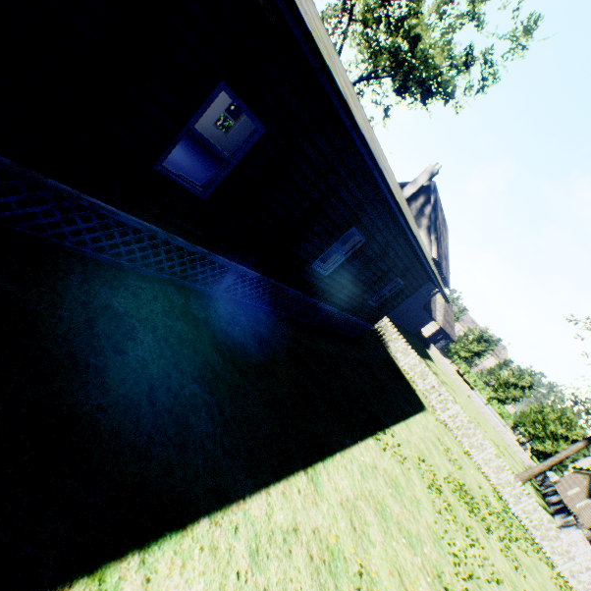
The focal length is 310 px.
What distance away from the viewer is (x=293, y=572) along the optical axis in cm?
421

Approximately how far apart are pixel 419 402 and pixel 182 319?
15060 mm

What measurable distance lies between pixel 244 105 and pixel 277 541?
6.21 meters

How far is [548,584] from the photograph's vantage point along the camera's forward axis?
40.3 feet

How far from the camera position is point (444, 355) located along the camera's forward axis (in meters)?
64.8

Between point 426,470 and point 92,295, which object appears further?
point 426,470

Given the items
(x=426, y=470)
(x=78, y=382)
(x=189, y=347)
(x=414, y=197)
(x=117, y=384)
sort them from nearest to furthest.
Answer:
(x=78, y=382) → (x=117, y=384) → (x=189, y=347) → (x=426, y=470) → (x=414, y=197)

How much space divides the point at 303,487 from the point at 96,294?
4704mm

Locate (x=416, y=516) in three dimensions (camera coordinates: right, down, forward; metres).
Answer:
(3.01, 5.49, 7.92)

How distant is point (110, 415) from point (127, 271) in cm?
295

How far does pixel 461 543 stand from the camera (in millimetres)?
8872

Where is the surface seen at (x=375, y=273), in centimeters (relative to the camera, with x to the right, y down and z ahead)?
(288, -81, 1129)

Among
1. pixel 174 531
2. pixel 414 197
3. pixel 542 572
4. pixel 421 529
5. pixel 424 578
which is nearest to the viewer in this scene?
pixel 174 531

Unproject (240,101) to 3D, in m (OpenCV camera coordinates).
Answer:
(-0.81, -2.84, 4.55)

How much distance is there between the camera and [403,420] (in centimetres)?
1265

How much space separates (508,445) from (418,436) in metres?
34.0

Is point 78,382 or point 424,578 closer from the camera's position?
point 78,382

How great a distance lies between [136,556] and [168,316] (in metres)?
3.61

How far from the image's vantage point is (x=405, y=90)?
2726 centimetres

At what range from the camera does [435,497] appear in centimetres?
957

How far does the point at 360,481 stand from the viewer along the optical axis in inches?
277

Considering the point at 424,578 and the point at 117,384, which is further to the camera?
the point at 424,578

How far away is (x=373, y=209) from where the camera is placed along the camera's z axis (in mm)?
8264
